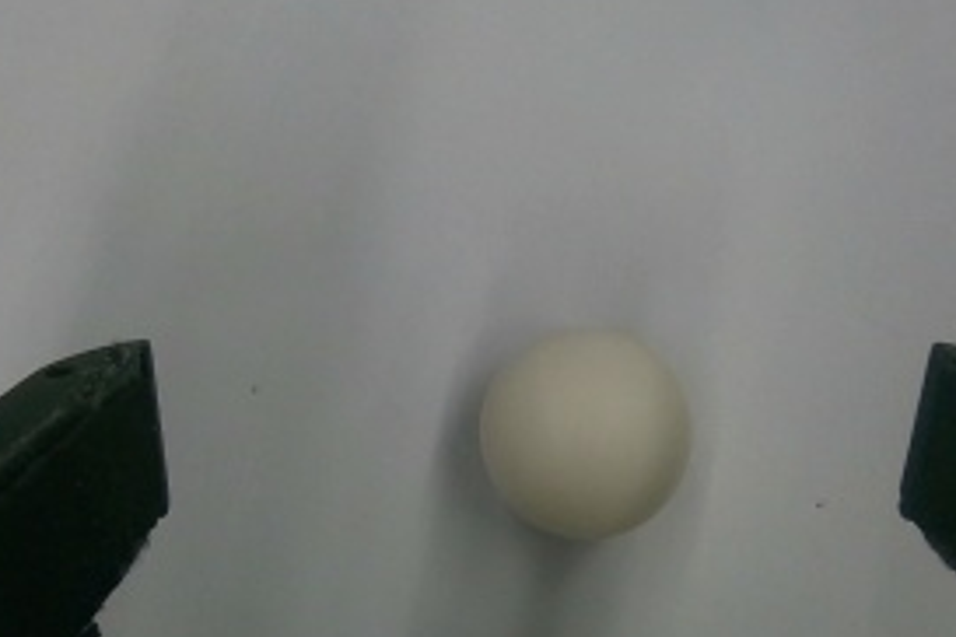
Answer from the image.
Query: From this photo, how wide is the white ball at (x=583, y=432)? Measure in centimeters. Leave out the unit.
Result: 4.0
